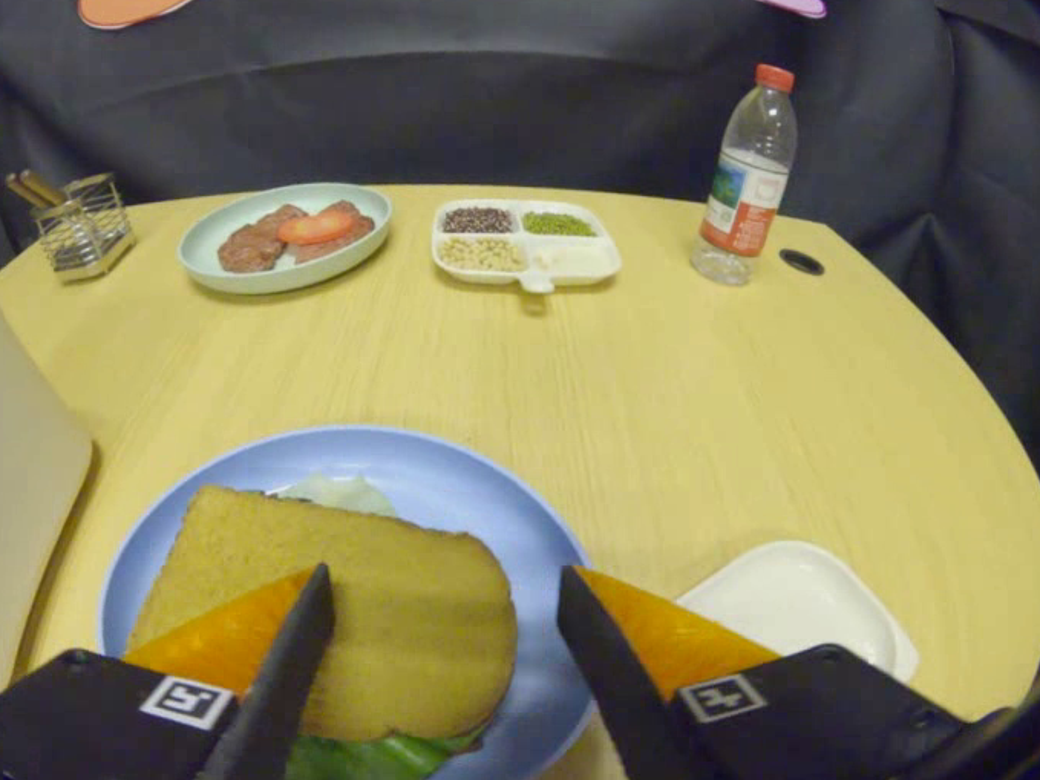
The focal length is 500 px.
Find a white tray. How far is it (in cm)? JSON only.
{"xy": [570, 259], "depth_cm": 40.0}
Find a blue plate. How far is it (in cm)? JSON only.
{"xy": [454, 492], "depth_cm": 21.2}
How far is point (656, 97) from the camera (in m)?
0.577
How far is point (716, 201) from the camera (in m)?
0.372
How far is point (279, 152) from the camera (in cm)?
62.7
